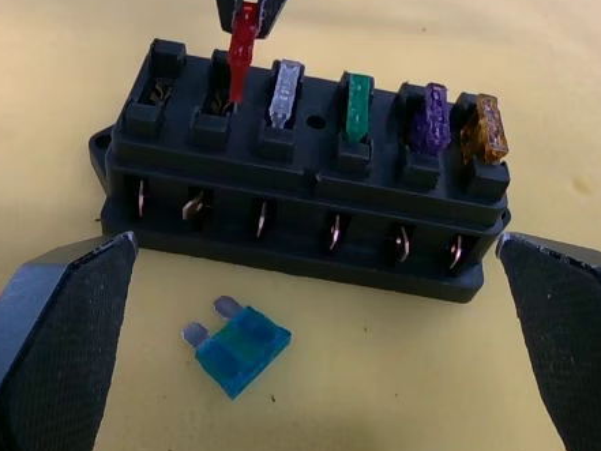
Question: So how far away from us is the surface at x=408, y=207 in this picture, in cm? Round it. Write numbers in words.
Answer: thirteen centimetres

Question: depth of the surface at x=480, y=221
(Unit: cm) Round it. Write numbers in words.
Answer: thirteen centimetres

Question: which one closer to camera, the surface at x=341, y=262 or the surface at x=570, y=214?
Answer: the surface at x=341, y=262

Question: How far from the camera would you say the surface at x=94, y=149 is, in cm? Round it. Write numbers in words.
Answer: fourteen centimetres

